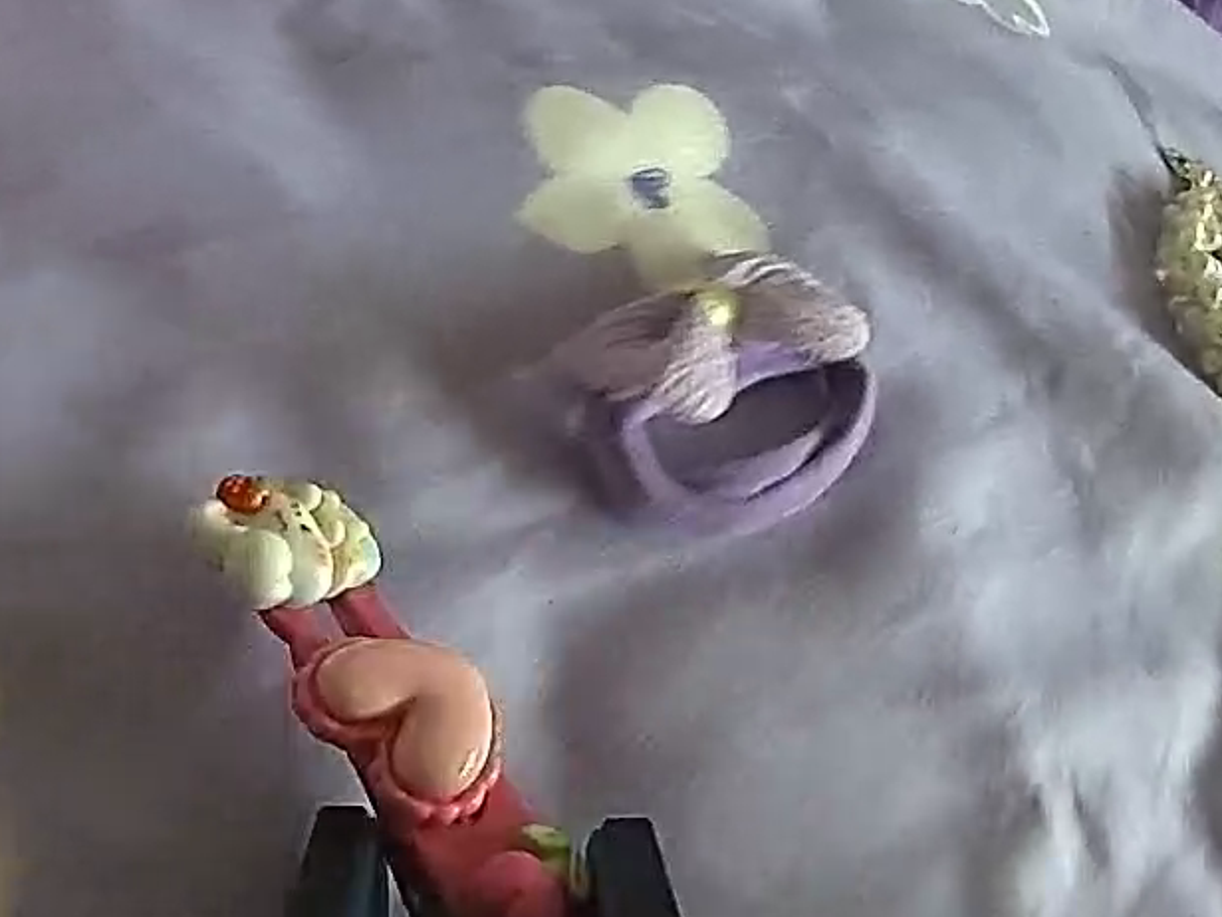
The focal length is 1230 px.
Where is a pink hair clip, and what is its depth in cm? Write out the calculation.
Pixel: (399, 703)
Endpoints: (336, 745), (476, 667)
Size in the image = √((476 − 336)² + (745 − 667)²) = 160 px
Physical size ≈ 1.6 cm
Distance from the camera = focal length × physical size ÷ size in the image = 1230 × 1.6 ÷ 160 = 12.3 cm
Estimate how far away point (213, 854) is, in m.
0.127
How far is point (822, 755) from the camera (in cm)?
15.5
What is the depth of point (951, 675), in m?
0.167
